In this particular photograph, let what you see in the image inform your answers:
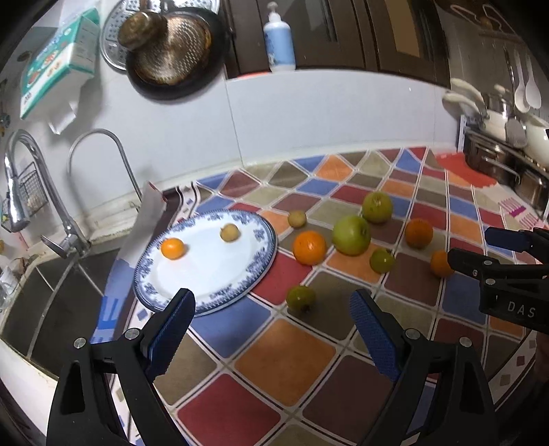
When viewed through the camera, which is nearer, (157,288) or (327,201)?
(157,288)

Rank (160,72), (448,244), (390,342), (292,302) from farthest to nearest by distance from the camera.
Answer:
(160,72) > (448,244) > (292,302) > (390,342)

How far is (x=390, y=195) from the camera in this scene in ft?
1.166

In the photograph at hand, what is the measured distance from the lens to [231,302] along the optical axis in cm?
20.9

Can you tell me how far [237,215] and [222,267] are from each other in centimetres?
11.1

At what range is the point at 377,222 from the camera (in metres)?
0.282

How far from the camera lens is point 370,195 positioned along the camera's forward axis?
27.9cm

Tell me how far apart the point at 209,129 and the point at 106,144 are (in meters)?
0.271

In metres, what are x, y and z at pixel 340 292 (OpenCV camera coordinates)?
(0.073, 0.064, 0.211)

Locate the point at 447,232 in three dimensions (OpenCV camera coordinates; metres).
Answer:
(0.276, -0.002, 0.247)

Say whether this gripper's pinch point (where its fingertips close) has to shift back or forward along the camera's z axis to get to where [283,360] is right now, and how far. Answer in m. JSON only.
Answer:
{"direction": "forward", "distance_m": 0.032}

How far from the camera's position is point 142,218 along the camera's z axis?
1.164 feet

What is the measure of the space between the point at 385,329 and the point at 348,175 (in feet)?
1.409

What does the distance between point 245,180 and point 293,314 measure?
331mm

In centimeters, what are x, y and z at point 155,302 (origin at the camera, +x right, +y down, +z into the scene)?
(-14.2, 8.4, 21.9)

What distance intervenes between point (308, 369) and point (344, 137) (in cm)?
48.4

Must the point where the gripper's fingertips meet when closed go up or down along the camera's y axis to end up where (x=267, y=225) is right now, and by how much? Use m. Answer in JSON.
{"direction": "up", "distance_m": 0.046}

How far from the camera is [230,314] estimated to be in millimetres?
211

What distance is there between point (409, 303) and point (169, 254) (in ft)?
1.032

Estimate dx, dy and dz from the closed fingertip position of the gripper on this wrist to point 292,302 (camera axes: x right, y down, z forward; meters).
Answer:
(0.019, 0.031, 0.061)

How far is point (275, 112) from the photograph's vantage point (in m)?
0.405

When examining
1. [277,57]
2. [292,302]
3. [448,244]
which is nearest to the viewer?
[292,302]

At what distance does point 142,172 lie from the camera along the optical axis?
0.429 metres

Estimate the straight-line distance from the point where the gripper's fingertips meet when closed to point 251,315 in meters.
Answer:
0.094

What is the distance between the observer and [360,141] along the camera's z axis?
0.463m

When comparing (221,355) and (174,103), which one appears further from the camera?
(174,103)

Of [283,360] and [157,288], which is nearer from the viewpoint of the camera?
[283,360]
